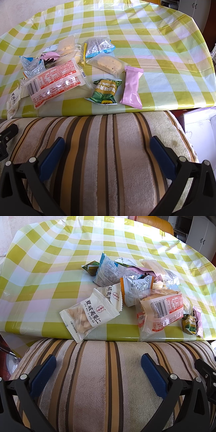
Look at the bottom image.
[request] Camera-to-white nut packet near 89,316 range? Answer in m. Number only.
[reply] 0.149
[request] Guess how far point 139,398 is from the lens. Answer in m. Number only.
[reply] 0.072
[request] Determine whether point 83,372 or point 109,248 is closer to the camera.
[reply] point 83,372
